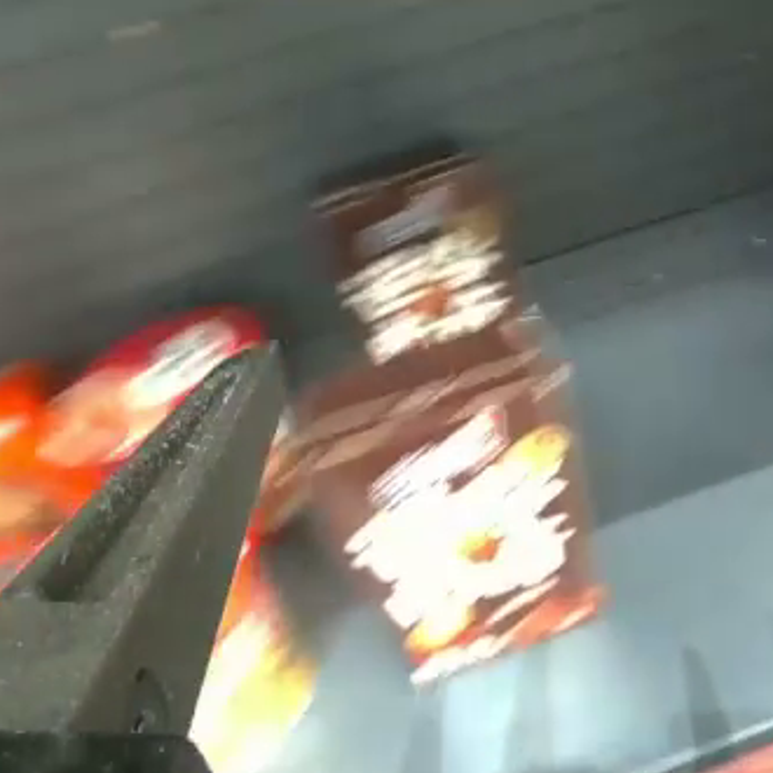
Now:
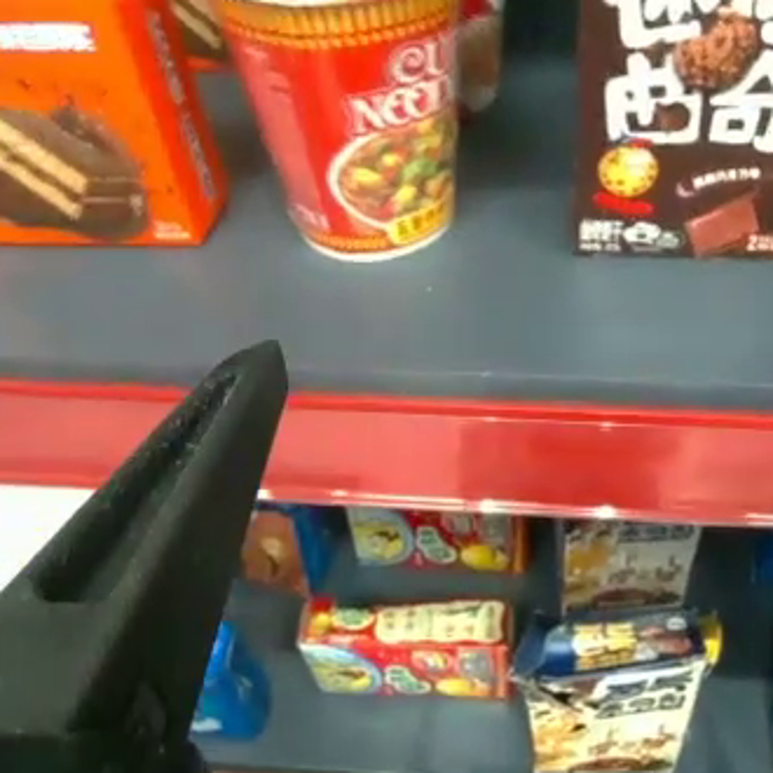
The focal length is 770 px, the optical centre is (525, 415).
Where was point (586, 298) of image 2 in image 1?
[446, 737]
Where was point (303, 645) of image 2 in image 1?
out of view
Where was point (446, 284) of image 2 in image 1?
[322, 770]
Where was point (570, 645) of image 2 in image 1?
out of view
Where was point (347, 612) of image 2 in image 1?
out of view
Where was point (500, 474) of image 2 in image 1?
out of view
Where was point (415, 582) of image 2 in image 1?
out of view
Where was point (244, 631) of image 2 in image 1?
out of view
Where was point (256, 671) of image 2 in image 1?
out of view
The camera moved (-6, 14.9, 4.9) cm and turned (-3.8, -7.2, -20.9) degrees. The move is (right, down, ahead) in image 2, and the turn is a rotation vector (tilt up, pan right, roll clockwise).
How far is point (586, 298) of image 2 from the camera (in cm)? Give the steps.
Match in image 1: (446, 737)
Lens distortion: small
Corrected for the turn = (446, 737) rotated by (3.8, 7.2, 20.9) degrees = (445, 646)
Shift in y = 646 − 298 = 348 px
Pixels from centre = 646 − 415 = 231 px
Depth = (focal length × move down − pixels from centre × move ahead) / shift = (770 × 14.9 − 231 × 4.9) / 348 = (11473 − 1131.9) / 348 = 10341.1 / 348 = 29.7 cm
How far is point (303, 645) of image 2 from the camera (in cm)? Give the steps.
Match in image 1: out of view, so can't triangulate
Depth ≈ 56.1 cm
